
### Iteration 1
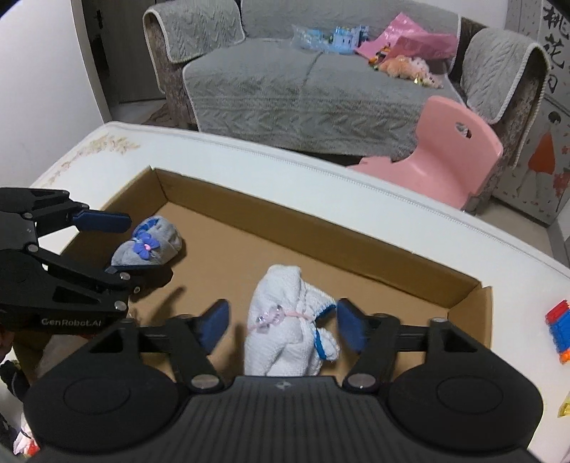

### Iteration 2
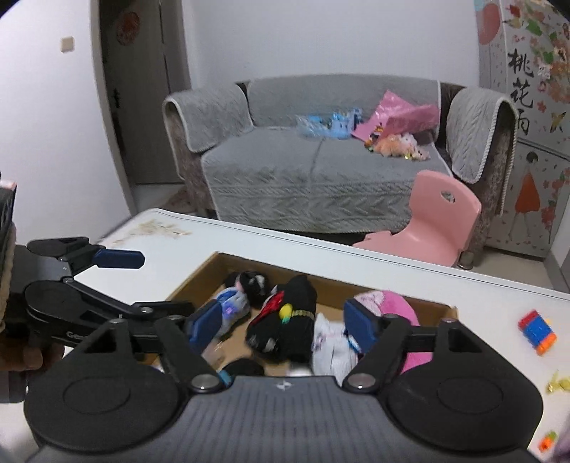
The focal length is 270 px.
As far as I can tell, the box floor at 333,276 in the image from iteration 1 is 21.0 cm from the camera.

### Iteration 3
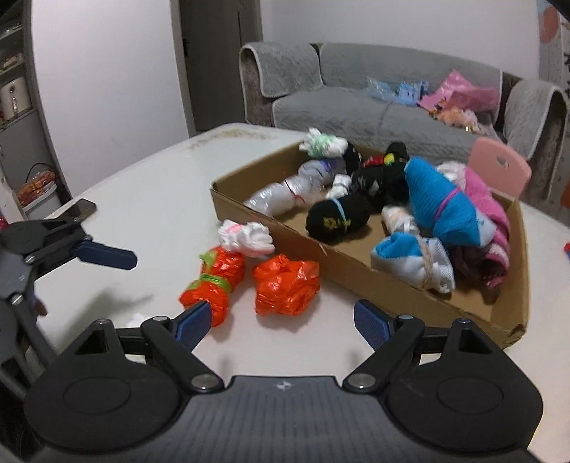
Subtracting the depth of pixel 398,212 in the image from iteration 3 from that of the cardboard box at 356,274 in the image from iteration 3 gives -6.1 cm.
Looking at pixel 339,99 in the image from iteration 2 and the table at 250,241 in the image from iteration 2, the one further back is pixel 339,99 in the image from iteration 2.
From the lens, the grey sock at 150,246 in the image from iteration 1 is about 19.3 cm away.
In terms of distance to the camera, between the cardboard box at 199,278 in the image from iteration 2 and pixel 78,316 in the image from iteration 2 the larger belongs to the cardboard box at 199,278 in the image from iteration 2.
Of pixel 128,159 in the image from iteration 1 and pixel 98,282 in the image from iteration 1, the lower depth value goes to pixel 98,282 in the image from iteration 1.
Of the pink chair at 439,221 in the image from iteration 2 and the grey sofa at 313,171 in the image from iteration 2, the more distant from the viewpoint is the grey sofa.
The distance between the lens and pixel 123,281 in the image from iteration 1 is 13.3 cm.
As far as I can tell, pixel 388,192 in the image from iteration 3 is 26.5 cm from the camera.
